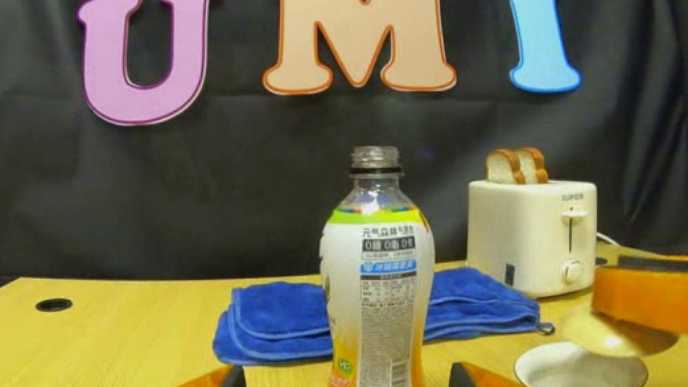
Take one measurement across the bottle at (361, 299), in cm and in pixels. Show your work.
Physical size ≈ 5.1 cm
Opposite edges: (325, 299), (430, 301)
Size in pixels = √((430 - 325)² + (301 - 299)²) = 105 px
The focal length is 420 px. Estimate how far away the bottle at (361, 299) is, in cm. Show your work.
Depth = focal length · physical size / size in pixels = 420 · 5.1 / 105 = 20.4 cm
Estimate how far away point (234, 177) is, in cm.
66.6
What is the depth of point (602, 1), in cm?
81.1
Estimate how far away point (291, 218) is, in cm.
69.7
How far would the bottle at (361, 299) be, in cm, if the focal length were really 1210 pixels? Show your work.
Depth = focal length · physical size / size in pixels = 1210 · 5.1 / 105 = 58.8 cm
